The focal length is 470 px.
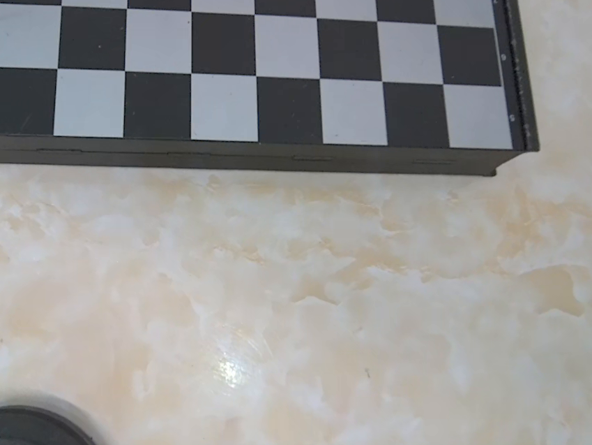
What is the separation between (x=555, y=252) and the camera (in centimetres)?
33.6

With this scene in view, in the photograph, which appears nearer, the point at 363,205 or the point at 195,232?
the point at 195,232

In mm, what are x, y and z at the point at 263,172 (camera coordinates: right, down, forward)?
(-23, -28, 297)

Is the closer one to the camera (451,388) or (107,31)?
(107,31)

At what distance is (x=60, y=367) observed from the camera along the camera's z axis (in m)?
0.237

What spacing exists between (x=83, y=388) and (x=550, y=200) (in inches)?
12.35

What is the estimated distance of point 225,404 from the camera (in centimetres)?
25.8

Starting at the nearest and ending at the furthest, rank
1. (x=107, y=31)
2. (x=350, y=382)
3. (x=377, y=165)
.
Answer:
(x=107, y=31)
(x=350, y=382)
(x=377, y=165)

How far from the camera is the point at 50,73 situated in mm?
235

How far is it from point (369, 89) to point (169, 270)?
15.0cm

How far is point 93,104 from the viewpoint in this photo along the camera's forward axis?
23.8cm

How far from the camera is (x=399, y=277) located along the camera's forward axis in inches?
11.97

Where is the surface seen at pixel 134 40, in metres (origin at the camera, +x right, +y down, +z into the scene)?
(-0.089, -0.092, 0.252)

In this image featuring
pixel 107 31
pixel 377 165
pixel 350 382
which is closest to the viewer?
pixel 107 31

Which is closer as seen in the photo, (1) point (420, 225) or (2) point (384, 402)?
(2) point (384, 402)

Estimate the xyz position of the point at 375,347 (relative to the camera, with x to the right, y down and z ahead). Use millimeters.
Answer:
(45, 70, 289)

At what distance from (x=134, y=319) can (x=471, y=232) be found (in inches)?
8.53

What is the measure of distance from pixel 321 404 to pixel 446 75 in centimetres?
19.1

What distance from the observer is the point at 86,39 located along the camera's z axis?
0.244m

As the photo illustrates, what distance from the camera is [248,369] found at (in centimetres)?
26.6

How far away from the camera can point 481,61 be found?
1.015 ft

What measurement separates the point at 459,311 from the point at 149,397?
0.637 feet

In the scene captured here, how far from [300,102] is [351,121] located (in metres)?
0.030
